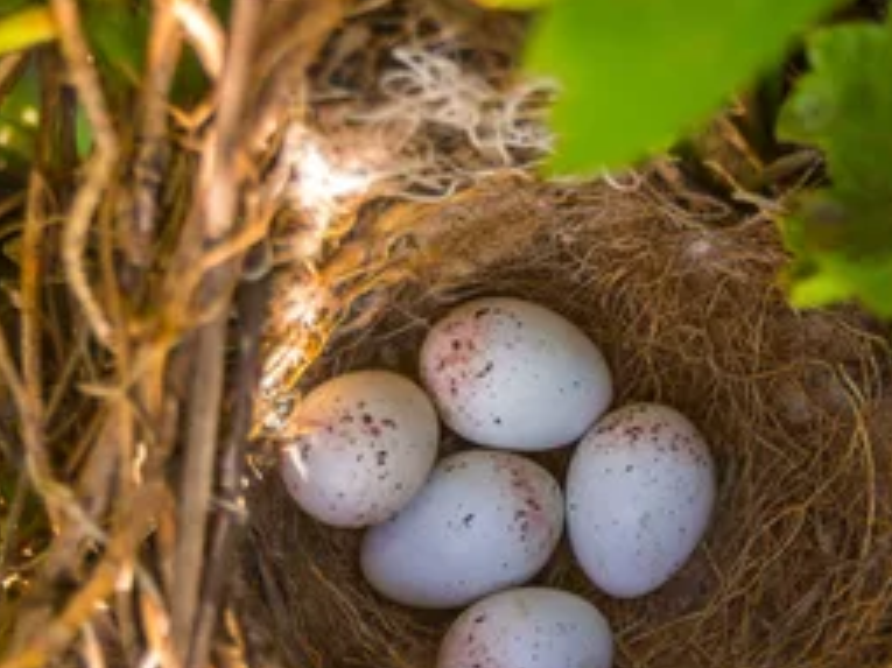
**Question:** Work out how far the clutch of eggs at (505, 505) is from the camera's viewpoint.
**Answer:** ~233mm

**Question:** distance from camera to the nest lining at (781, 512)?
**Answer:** ~224mm

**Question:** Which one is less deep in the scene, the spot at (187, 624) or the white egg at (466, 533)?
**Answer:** The spot at (187, 624)

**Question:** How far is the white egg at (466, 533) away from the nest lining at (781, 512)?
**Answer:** ~30mm

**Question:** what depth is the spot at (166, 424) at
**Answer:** ~181mm

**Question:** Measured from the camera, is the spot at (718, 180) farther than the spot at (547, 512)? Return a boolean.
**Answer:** False

